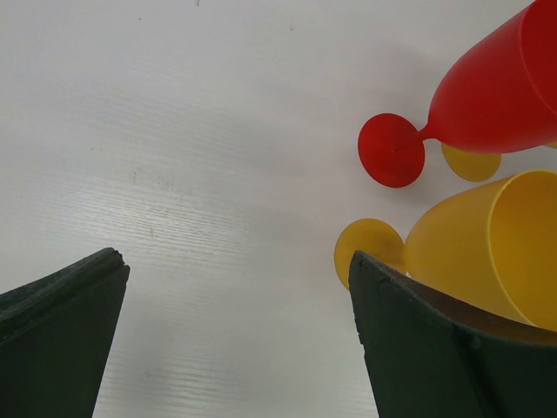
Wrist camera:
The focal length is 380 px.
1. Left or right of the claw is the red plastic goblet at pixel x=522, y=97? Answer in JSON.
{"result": "right"}
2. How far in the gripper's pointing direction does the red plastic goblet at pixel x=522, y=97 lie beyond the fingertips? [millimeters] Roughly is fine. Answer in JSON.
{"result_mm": 100}
